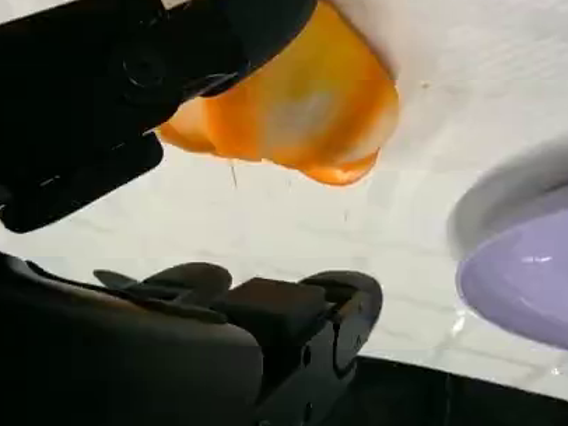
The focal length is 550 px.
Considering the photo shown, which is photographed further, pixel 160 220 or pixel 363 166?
pixel 160 220

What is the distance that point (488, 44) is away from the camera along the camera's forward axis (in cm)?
18.5

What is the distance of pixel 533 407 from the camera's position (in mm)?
827

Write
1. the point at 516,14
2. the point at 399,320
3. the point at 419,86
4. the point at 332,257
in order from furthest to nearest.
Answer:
the point at 399,320, the point at 332,257, the point at 419,86, the point at 516,14

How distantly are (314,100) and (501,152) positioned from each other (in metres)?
0.094

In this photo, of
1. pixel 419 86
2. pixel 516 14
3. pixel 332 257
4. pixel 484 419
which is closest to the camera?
pixel 516 14

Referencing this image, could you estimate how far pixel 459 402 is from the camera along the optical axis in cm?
84.0

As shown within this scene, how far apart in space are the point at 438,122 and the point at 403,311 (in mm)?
234

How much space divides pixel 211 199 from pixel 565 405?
0.736 m

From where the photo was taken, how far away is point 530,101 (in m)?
0.204

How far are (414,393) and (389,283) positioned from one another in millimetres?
561

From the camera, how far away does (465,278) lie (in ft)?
0.944

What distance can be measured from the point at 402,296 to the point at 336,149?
0.229 m

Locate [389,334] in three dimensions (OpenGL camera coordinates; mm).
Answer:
(93, -107, -486)

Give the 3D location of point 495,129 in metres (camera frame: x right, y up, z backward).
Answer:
(0.085, 0.034, -0.222)

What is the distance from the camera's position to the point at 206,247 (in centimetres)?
40.6

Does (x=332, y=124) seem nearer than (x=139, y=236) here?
Yes

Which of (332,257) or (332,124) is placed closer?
(332,124)

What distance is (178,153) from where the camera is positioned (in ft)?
0.980

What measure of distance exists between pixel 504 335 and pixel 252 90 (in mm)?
327

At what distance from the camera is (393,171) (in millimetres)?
265

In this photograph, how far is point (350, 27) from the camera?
189 millimetres

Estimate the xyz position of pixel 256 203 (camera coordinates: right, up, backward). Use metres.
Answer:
(-0.016, 0.005, -0.329)
